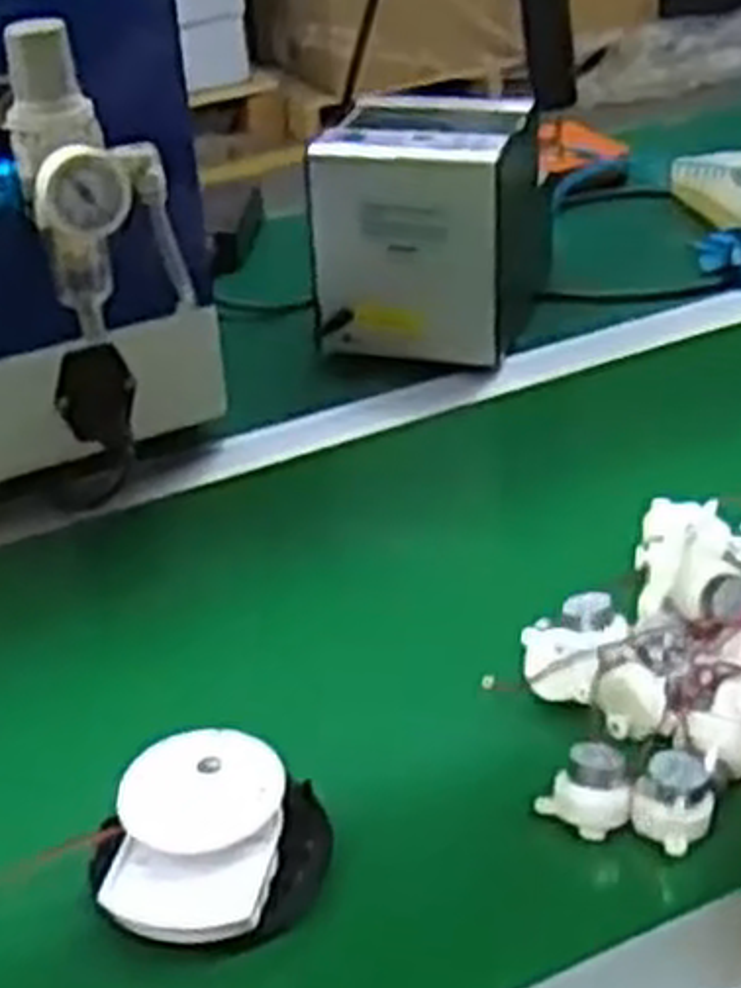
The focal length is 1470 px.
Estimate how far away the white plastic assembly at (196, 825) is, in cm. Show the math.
Edges: (94, 842), (333, 842)
Actual span ≈ 9.4 cm
Span in the image = 333 − 94 = 239 px
Distance = focal length × actual span ÷ span in the image = 1470 × 9.4 ÷ 239 = 57.8 cm
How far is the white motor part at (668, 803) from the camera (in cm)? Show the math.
Edges: (673, 748), (673, 857)
Actual span ≈ 4.4 cm
Span in the image = 857 − 748 = 109 px
Distance = focal length × actual span ÷ span in the image = 1470 × 4.4 ÷ 109 = 59.3 cm
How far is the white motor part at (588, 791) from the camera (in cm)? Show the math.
Edges: (619, 749), (567, 826)
Actual span ≈ 3.8 cm
Span in the image = √((619 − 567)² + (826 − 749)²) = 93 px
Distance = focal length × actual span ÷ span in the image = 1470 × 3.8 ÷ 93 = 60.1 cm
